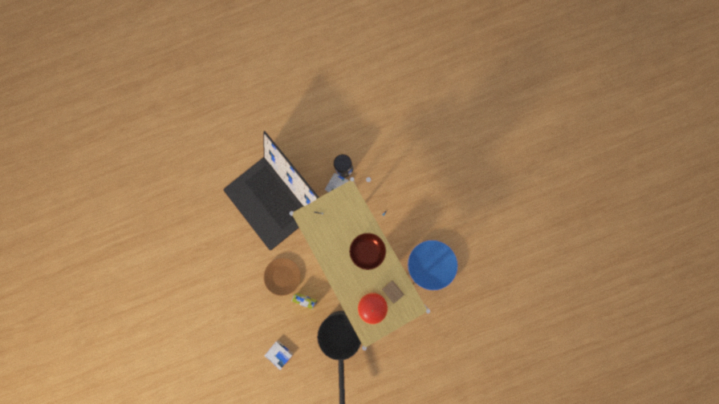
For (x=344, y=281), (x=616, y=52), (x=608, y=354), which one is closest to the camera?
(x=344, y=281)

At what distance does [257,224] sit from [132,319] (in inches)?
25.43

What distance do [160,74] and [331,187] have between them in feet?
3.12

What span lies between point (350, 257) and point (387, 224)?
622 millimetres

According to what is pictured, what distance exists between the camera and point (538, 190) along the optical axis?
5.013 feet

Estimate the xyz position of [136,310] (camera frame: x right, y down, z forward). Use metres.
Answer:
(-0.920, 0.449, 1.530)

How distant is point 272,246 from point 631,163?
1518 mm

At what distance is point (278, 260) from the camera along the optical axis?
1.51 metres

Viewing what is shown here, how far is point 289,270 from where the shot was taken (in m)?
1.52

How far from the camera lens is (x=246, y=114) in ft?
5.35

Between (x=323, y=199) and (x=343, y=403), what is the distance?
32.43 inches

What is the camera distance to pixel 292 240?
5.062ft

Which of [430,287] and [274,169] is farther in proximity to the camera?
[274,169]

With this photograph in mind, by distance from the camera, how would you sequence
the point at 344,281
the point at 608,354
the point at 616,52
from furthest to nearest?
the point at 616,52
the point at 608,354
the point at 344,281

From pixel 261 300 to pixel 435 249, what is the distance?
2.428 ft

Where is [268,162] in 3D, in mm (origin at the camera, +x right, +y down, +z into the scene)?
(-388, -169, 1580)

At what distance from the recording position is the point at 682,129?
1.54m

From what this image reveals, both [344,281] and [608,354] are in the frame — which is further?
[608,354]

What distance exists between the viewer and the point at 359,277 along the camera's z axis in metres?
0.92

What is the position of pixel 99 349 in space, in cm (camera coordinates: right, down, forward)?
(-106.4, 60.2, 151.5)

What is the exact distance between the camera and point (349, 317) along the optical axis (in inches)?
35.81

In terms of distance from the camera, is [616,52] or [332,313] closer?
[332,313]

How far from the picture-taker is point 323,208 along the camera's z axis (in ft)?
3.12
